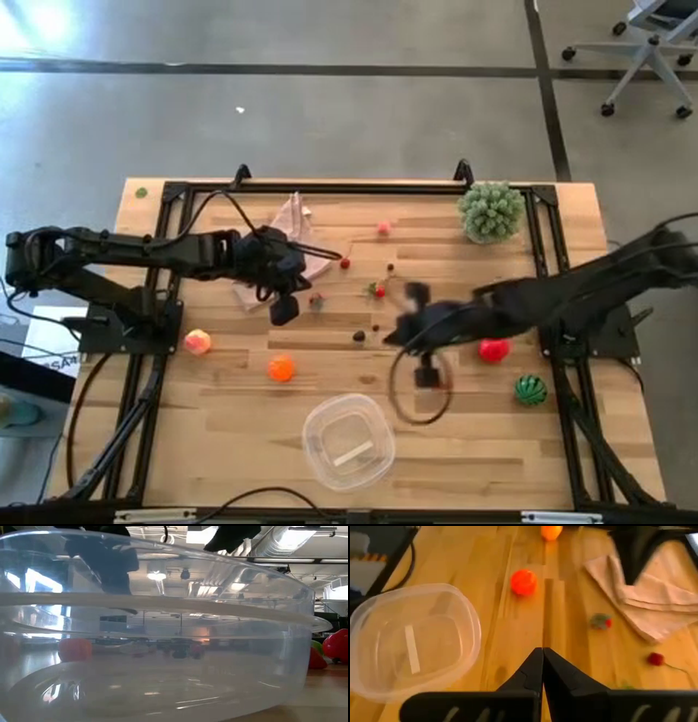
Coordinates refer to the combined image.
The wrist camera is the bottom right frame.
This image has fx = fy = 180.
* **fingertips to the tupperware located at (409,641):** 27.2cm
